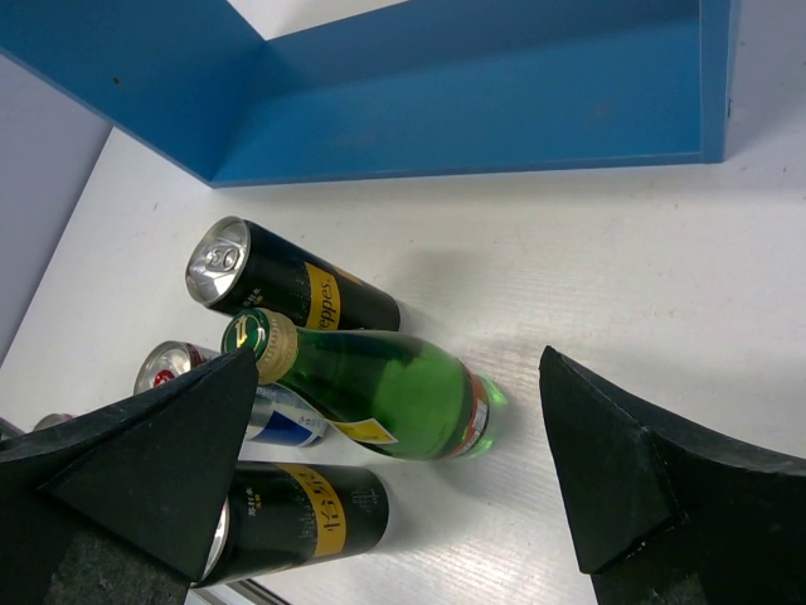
[request] Sideways adjustment for the slim can at [283, 419]?
[reply] Left 3.3 inches.
[request] How far does the arm still need to advance before the fingertips are even with the slim can at [283, 419]?
[reply] 2.9 inches.
